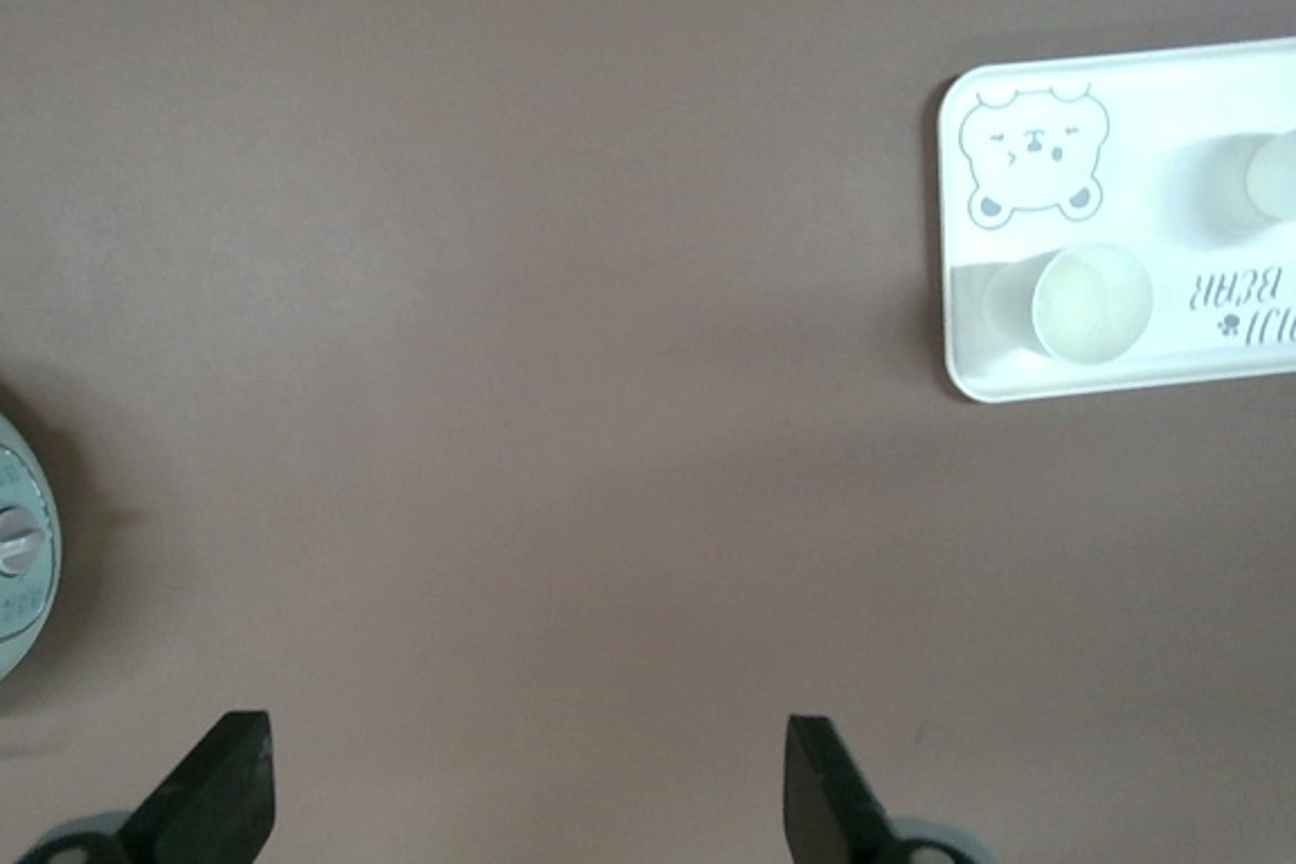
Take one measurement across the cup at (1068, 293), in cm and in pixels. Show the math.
Physical size ≈ 7.0 cm
Edge pixels: (1068, 248), (1068, 361)
Size in pixels = 361 - 248 = 113 px
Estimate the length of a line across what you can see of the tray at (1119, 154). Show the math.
Physical size ≈ 22.2 cm
Edge pixels: (1107, 57), (1137, 384)
Size in pixels = sqrt((1137 - 1107)^2 + (384 - 57)^2) = 328 px
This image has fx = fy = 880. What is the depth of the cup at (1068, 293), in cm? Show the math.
Distance from the camera = focal length * physical size / size in pixels = 880 * 7.0 / 113 = 54.5 cm
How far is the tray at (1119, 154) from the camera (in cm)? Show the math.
Distance from the camera = focal length * physical size / size in pixels = 880 * 22.2 / 328 = 59.6 cm
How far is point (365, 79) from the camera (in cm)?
55.9
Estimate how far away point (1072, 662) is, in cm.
64.2
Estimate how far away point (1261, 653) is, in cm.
64.8
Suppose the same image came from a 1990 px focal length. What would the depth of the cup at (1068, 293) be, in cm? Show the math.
Distance from the camera = focal length * physical size / size in pixels = 1990 * 7.0 / 113 = 123.3 cm
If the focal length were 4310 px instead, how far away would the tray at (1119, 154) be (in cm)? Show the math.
Distance from the camera = focal length * physical size / size in pixels = 4310 * 22.2 / 328 = 291.7 cm
